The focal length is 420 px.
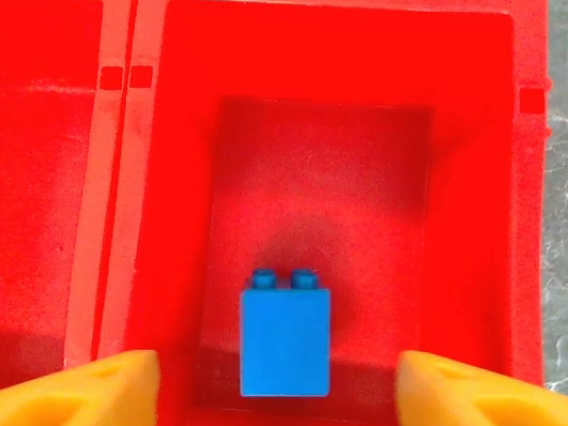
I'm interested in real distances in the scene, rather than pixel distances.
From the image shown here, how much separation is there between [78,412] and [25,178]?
172 mm

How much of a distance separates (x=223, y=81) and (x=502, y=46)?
4.02 inches

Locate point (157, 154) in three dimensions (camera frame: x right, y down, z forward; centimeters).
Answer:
(-3.8, -1.7, 12.4)

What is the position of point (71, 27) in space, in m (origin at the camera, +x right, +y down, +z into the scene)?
(-0.072, -0.062, 0.138)

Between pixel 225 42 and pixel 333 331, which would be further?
pixel 333 331

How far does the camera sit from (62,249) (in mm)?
197

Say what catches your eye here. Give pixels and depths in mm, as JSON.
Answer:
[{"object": "small blue plastic brick", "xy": [286, 344], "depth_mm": 147}]

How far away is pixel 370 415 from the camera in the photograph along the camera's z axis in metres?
0.18

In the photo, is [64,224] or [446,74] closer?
[446,74]

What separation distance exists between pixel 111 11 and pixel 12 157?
117 millimetres

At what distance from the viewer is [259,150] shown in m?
0.20

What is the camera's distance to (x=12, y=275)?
0.645 ft

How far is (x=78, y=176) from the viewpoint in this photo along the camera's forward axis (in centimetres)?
19.9

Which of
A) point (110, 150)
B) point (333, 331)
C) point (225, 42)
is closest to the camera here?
point (110, 150)

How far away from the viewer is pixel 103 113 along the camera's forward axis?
0.12m

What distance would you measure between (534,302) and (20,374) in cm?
21.3

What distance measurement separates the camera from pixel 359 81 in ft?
0.54

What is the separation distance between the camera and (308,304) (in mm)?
149
